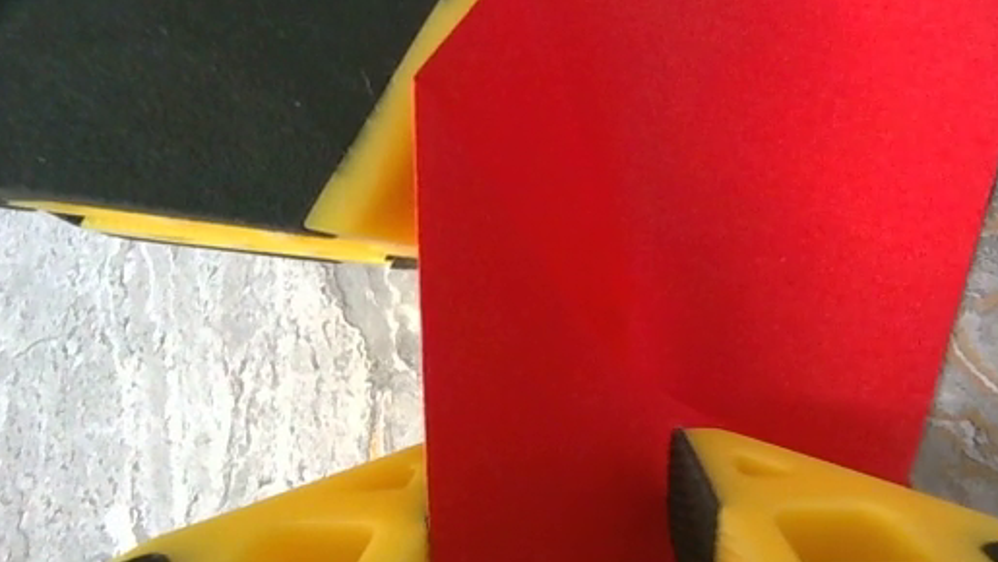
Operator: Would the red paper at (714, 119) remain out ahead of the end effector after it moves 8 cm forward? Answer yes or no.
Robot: no
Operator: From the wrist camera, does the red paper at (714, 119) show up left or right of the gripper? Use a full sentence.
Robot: In this image, the red paper at (714, 119) sits on the gripper's right.
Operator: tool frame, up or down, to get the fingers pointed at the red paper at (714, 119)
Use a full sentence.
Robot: In the tool frame, pointing straight at the red paper at (714, 119) requires the gripper to move up.
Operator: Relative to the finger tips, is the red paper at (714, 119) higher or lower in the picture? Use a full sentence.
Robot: In the picture, the red paper at (714, 119) appears higher than the finger tips.
